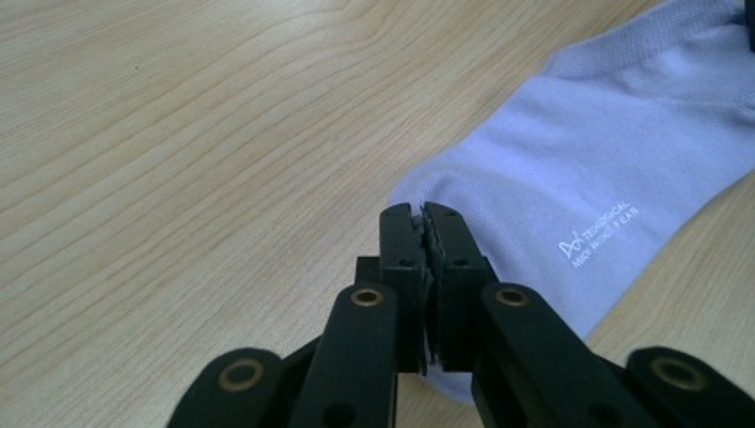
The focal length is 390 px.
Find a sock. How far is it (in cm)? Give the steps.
Pixel: (577, 179)
Edge pixels: (538, 75), (683, 222)
Apparent span = sqrt((683 - 538)^2 + (222 - 75)^2) = 206 px
Physical span ≈ 8.6 cm
Depth = focal length * physical span / apparent span = 390 * 8.6 / 206 = 16.3 cm
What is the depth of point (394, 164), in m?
0.16
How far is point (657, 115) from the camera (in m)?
0.17
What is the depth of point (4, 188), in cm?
15.0
